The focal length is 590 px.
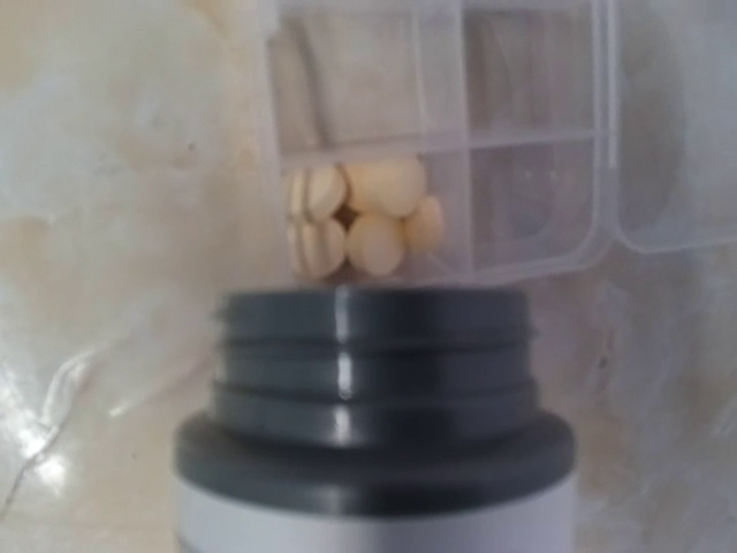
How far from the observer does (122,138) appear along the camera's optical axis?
0.10 m

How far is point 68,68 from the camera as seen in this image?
0.304ft

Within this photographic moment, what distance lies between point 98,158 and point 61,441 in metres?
0.06

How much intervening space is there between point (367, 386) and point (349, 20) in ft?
0.24

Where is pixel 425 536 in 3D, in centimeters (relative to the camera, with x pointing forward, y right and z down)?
(6.3, 0.7, 2.9)

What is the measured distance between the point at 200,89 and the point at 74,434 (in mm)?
74

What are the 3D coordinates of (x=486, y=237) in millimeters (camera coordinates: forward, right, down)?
(127, 27, -9)

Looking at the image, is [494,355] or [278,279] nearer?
[494,355]

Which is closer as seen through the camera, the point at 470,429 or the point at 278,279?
the point at 470,429

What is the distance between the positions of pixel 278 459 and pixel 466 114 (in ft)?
0.27

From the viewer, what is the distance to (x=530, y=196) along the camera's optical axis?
12.8 cm

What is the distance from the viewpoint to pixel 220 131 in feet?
0.34

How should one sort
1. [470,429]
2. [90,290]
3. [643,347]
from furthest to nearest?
1. [643,347]
2. [90,290]
3. [470,429]

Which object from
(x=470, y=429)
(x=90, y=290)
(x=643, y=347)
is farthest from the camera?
(x=643, y=347)

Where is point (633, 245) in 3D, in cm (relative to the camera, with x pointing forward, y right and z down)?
(14.1, 6.9, -0.8)

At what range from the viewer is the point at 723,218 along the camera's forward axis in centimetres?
15.0

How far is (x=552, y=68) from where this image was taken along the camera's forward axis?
0.396 feet

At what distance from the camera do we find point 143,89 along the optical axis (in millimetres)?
98

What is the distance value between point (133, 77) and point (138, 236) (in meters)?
0.03

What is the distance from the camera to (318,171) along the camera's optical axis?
107 millimetres

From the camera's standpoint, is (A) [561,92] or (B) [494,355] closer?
(B) [494,355]

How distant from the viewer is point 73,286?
104 mm
